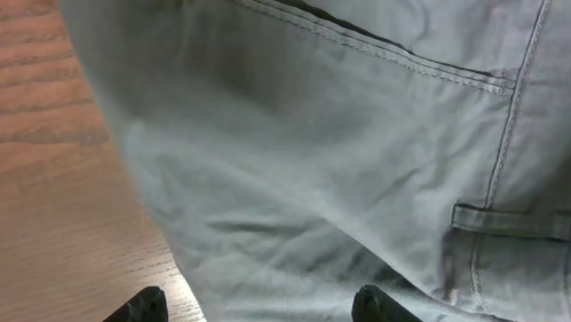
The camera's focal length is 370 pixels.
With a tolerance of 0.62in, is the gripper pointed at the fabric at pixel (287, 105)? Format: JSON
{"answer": false}
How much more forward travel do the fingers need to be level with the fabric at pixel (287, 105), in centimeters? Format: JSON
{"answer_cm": 10.3}
